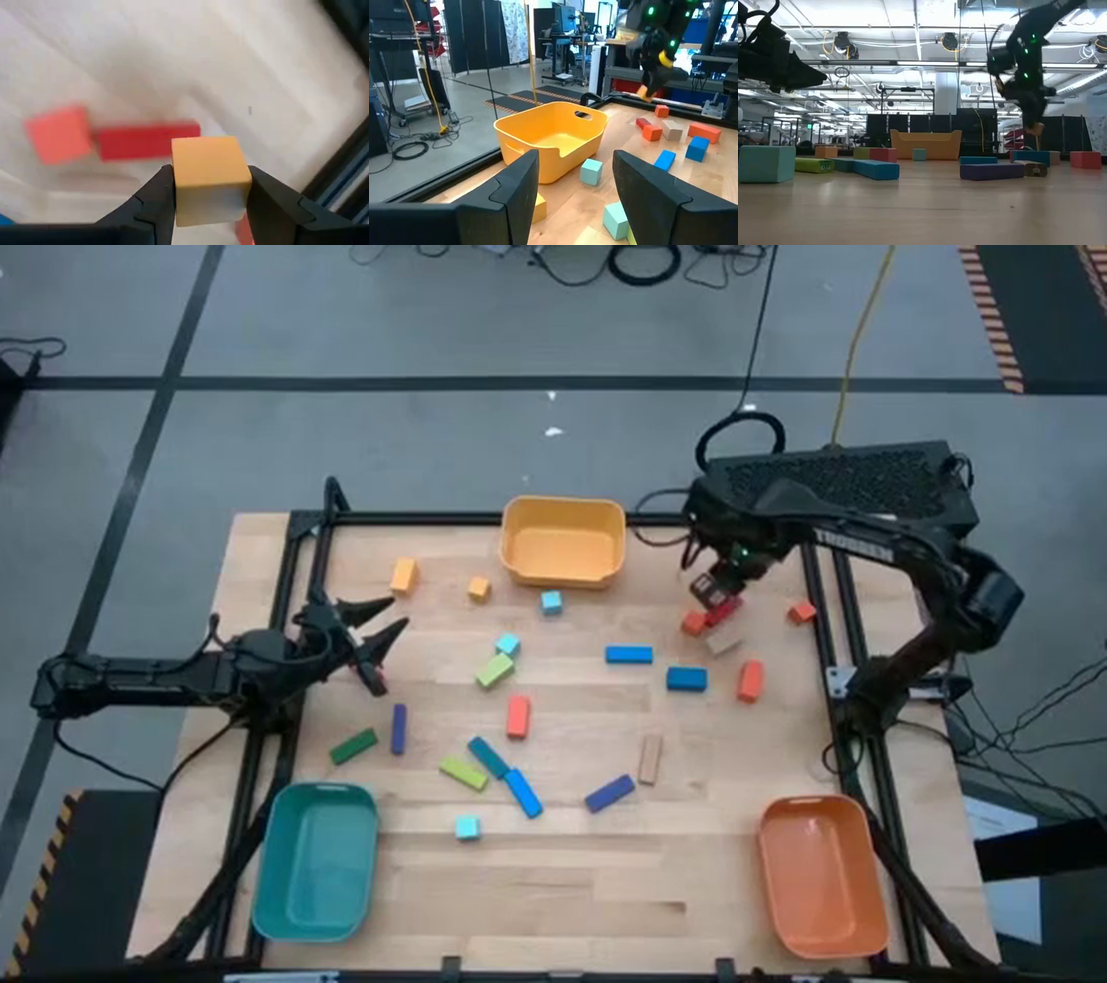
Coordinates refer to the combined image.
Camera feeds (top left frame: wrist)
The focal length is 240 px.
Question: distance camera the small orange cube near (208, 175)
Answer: approx. 9.2 centimetres

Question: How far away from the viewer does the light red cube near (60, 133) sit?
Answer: approx. 14.9 centimetres

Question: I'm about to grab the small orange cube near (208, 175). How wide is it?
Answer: approx. 2.9 centimetres

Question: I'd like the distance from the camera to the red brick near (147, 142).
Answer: approx. 17.7 centimetres

